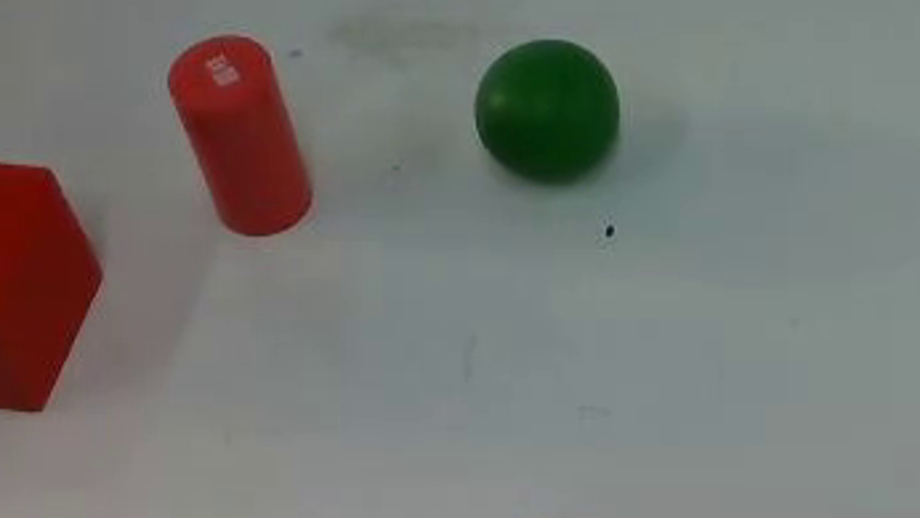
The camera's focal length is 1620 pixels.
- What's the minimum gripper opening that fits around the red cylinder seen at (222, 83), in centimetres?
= 2.7
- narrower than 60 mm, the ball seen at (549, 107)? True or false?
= true
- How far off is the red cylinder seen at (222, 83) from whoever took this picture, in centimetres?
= 45.4
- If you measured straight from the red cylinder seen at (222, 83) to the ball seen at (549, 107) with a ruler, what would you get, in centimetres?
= 9.4
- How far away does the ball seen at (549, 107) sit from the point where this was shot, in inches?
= 19.1
